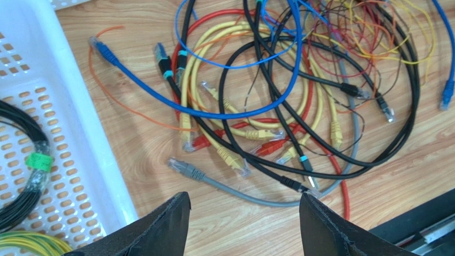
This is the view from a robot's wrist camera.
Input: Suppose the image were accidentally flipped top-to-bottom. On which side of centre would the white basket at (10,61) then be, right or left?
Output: left
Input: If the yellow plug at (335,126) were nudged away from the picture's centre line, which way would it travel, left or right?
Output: right
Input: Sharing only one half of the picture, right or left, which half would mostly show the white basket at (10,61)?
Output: left
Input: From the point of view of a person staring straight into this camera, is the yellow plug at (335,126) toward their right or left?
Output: left
